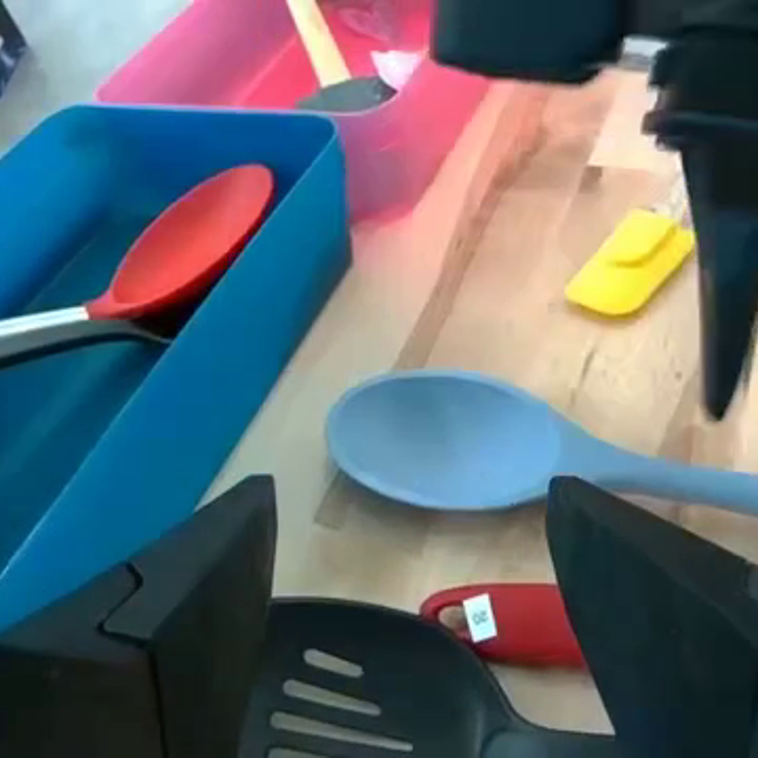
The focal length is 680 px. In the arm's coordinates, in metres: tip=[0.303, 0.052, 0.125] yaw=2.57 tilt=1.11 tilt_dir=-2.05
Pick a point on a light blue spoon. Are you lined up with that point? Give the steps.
Light blue spoon: pixel (451, 439)
Where the gripper would land if it went straight down: (465, 724)
Error right in the picture ≈ 0.007 m (measured in the arm's xy plane; from this camera angle, the point appears left of the landing spot)
Error up in the picture ≈ 0.093 m
Picture right, in the arm's axes = (cos(yaw), sin(yaw)) = (cos(2.57), sin(2.57)) = (-0.841, 0.541)
Picture up, in the arm's axes = (-sin(yaw), cos(yaw)) = (-0.541, -0.841)
Move = error right × picture right + error up × picture up = 0.007 × (-0.841, 0.541) + 0.093 × (-0.541, -0.841) = (-0.056, -0.074) m
New position = tip + move = (0.303, 0.052) + (-0.056, -0.074) = (0.247, -0.022) m
Distance to move = √((-0.056)² + (-0.074)²) = 0.093 m
Lined up (within 0.02 m)? 0.093 ≥ 0.02, so no
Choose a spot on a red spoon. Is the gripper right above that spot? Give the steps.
Red spoon: pixel (188, 232)
Where the gripper would land if it went straight down: (465, 724)
Error right in the picture ≈ -0.106 m
Error up in the picture ≈ 0.218 m
Picture right, in the arm's axes = (cos(yaw), sin(yaw)) = (cos(2.57), sin(2.57)) = (-0.841, 0.541)
Picture up, in the arm's axes = (-sin(yaw), cos(yaw)) = (-0.541, -0.841)
Move = error right × picture right + error up × picture up = -0.106 × (-0.841, 0.541) + 0.218 × (-0.541, -0.841) = (-0.029, -0.241) m
New position = tip + move = (0.303, 0.052) + (-0.029, -0.241) = (0.274, -0.189) m
Distance to move = √((-0.029)² + (-0.241)²) = 0.243 m
Lined up (within 0.02 m)? 0.243 ≥ 0.02, so no
